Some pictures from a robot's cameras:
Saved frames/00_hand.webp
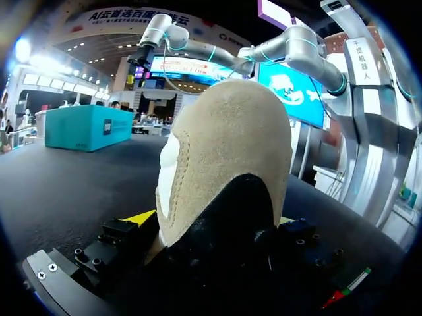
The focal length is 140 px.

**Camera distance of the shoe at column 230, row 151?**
Roughly 0.06 metres.

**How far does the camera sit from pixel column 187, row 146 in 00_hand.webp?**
Approximately 0.06 metres.

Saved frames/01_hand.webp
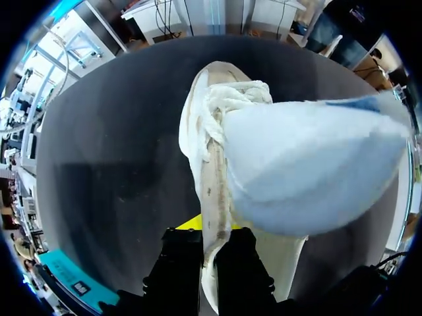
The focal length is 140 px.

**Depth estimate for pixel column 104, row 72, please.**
The depth is 0.24 metres.

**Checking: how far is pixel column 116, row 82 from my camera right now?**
It's about 0.23 metres away.

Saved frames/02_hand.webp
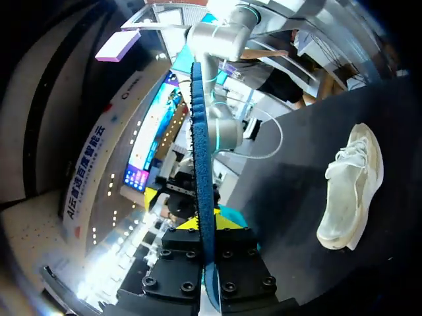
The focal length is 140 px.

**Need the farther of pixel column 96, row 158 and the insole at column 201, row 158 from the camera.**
Pixel column 96, row 158.

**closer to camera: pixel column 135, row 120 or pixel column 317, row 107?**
Pixel column 317, row 107, by the look of it.

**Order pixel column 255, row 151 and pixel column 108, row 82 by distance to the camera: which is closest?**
That would be pixel column 255, row 151.

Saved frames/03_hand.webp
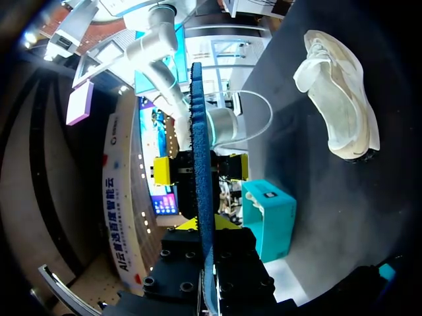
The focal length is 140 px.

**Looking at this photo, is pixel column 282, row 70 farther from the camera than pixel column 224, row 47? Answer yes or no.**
no

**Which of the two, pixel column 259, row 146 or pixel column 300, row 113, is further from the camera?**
My answer is pixel column 259, row 146.

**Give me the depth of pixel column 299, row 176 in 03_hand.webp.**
It's 0.42 metres away.

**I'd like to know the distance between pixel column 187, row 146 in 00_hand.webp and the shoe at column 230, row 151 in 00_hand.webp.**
~0.02 metres

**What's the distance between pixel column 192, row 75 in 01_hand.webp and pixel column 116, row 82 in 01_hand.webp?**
Around 0.19 metres, point to point.

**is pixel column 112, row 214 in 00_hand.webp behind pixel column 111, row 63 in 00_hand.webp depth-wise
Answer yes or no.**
no

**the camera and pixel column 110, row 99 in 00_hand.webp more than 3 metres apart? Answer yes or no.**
yes

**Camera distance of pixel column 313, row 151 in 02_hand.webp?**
The camera is 0.39 metres from pixel column 313, row 151 in 02_hand.webp.

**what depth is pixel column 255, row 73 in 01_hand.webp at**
Somewhere near 0.20 metres.

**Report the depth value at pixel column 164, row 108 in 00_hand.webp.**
About 5.49 metres.

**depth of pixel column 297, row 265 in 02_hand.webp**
Pixel column 297, row 265 in 02_hand.webp sits about 0.24 metres away.

